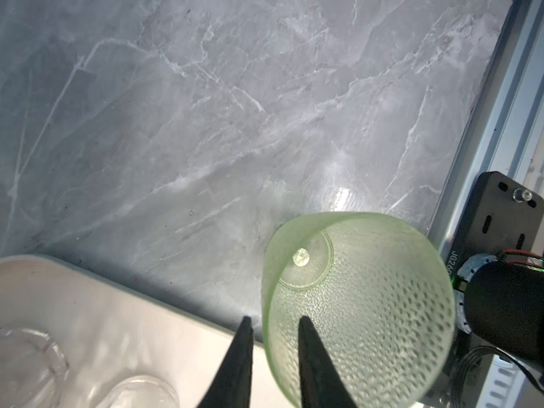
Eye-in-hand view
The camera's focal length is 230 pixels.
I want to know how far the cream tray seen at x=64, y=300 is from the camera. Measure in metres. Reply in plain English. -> Looking through the camera, the cream tray seen at x=64, y=300 is about 0.154 meters away.
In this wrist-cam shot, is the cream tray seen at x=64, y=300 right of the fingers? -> Nope
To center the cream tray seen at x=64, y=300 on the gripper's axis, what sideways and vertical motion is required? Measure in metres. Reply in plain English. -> The alignment correction needed for the cream tray seen at x=64, y=300 in gripper coordinates is 0.142 meters to the left and 0.038 meters down.
